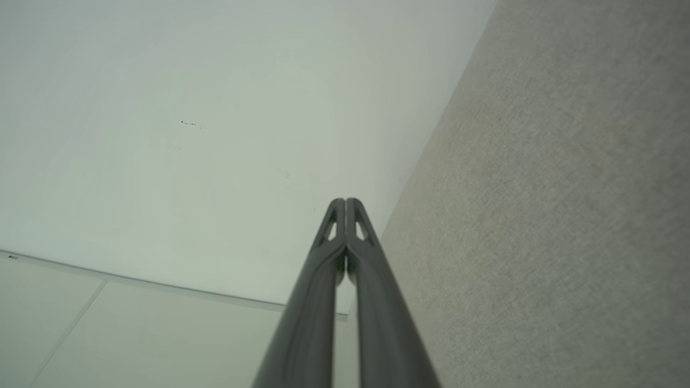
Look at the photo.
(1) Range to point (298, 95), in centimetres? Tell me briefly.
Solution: Along the camera's viewing axis, point (298, 95) is 57.3 centimetres out.
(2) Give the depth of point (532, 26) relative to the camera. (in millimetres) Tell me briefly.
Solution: Relative to the camera, point (532, 26) sits at a depth of 217 millimetres.
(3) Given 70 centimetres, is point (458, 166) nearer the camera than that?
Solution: yes
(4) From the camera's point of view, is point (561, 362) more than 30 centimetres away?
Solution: no
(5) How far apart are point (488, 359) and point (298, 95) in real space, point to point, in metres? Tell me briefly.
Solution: The segment joining point (488, 359) and point (298, 95) has a length of 0.548 metres.
